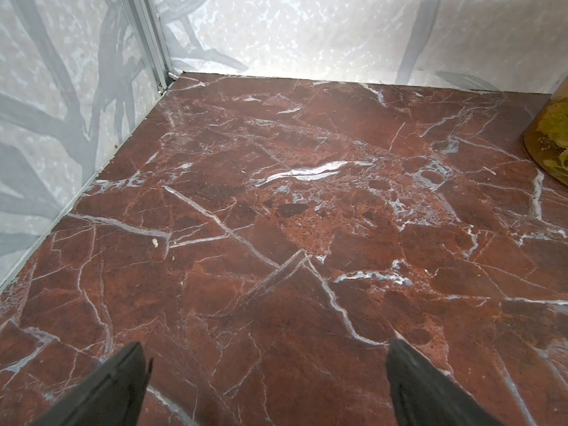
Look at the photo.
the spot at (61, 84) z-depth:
9.8 inches.
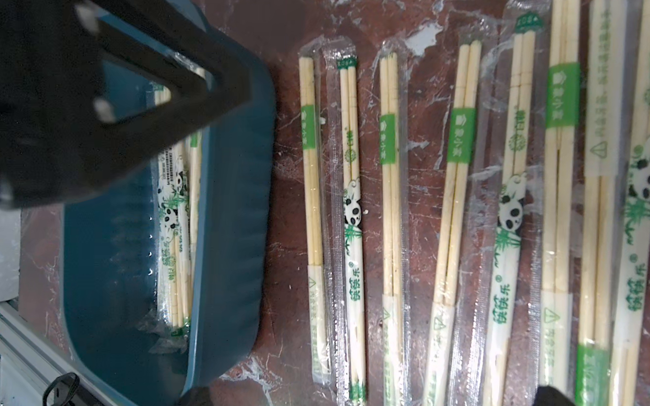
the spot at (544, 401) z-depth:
3.2 inches.
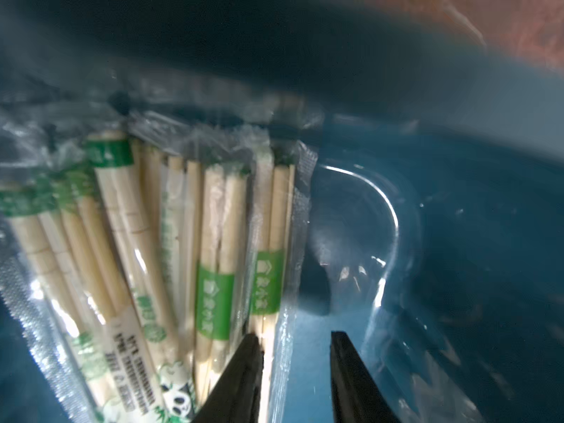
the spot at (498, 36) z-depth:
2.9 inches.
